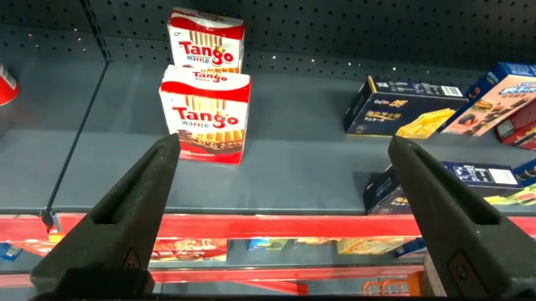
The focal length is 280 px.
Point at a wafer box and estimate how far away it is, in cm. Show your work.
Location: (205, 97)
Edges: (164, 110), (246, 120)
Size in pixels = sqrt((246 - 164)**2 + (120 - 110)**2) = 83 px
Actual size ~ 10.0 cm
Depth = focal length * actual size / size in pixels = 280 * 10.0 / 83 = 33.7 cm
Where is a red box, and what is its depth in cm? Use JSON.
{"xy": [516, 129], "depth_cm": 53.1}
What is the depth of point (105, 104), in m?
0.468
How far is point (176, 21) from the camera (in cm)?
38.4
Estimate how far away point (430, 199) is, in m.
0.093
